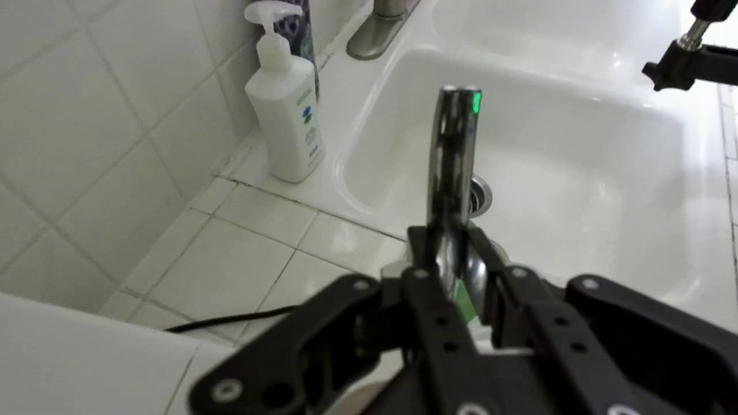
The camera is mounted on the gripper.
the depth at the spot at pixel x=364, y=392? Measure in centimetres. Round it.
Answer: That's 33 centimetres.
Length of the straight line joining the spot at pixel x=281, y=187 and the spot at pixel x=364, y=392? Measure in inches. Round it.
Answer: Roughly 11 inches.
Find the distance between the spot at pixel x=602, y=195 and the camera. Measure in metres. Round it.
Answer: 0.73 metres, roughly.
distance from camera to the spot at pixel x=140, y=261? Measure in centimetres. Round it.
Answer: About 46 centimetres.
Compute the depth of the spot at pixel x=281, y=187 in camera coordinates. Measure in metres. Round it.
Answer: Roughly 0.52 metres.
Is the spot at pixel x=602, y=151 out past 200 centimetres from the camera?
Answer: Nope
